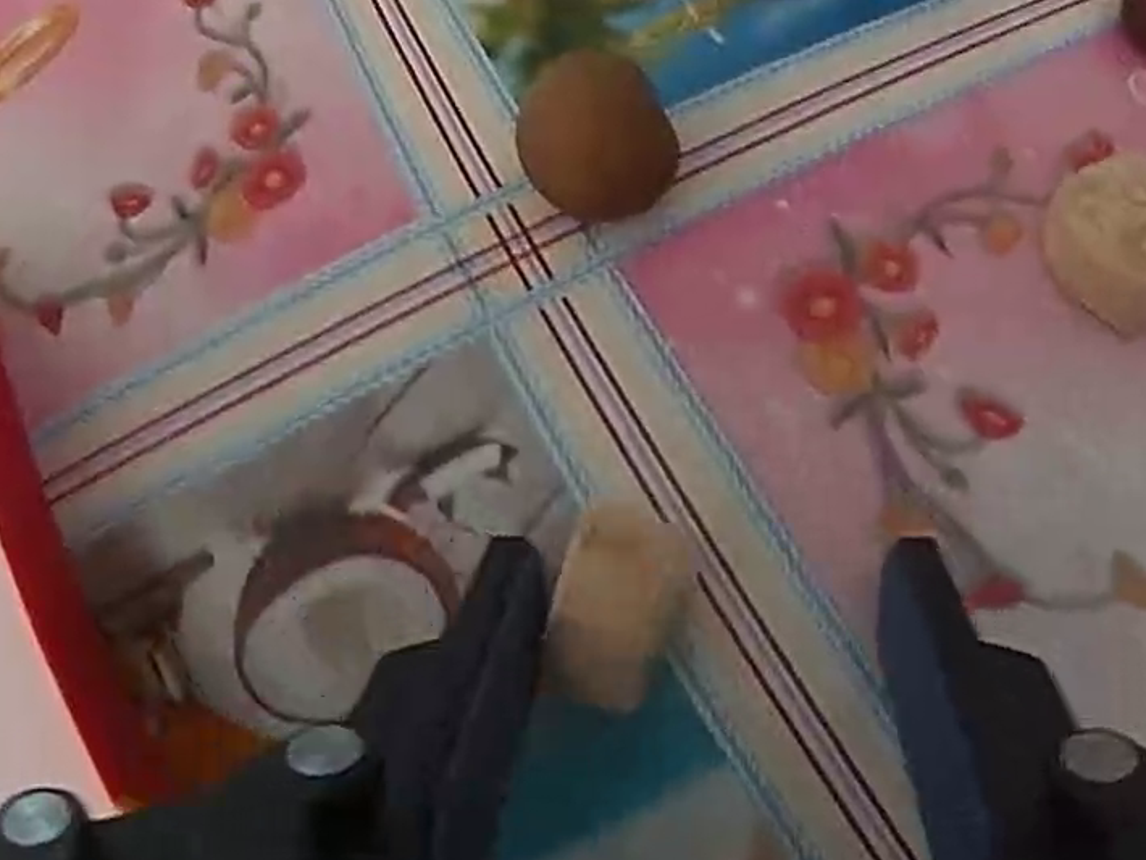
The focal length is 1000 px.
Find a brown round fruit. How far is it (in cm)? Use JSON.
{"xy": [596, 134], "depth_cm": 13.9}
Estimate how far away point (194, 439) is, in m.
0.135
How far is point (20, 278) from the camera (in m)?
0.147
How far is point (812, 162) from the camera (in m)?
0.158
